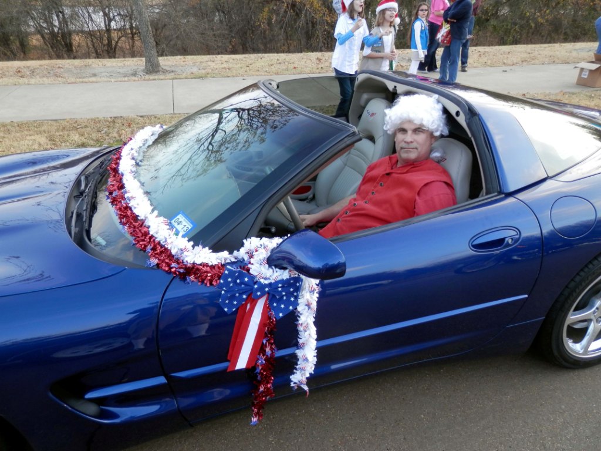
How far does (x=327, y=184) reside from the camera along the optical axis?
10.0ft

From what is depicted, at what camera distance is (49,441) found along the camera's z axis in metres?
1.59

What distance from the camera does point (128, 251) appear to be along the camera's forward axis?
5.80 feet

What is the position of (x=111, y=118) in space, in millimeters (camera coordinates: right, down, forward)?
(-2492, -1407, 6359)

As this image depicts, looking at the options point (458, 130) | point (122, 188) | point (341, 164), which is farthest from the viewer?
point (341, 164)

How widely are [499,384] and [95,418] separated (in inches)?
72.1

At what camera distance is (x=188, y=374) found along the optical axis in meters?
1.68

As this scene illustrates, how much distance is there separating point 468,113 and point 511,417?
1411 millimetres

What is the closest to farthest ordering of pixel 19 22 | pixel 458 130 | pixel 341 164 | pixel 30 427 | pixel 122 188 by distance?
pixel 30 427 < pixel 122 188 < pixel 458 130 < pixel 341 164 < pixel 19 22

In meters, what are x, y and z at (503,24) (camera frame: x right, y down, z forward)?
(8.75, -8.68, 20.78)

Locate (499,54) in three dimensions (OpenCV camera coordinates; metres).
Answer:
(5.03, -4.33, 12.18)

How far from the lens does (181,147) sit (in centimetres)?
226

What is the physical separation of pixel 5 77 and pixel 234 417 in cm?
1050

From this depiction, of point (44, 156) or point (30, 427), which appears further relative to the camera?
point (44, 156)

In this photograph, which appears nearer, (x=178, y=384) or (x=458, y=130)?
(x=178, y=384)

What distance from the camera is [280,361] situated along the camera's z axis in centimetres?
181

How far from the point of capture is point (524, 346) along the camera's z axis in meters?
2.28

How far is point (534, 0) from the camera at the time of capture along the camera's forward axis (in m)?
20.2

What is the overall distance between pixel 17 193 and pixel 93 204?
15.5 inches

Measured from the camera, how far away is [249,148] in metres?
2.01

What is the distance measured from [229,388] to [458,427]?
106cm

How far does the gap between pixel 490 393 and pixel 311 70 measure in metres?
8.53

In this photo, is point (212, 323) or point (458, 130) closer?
point (212, 323)
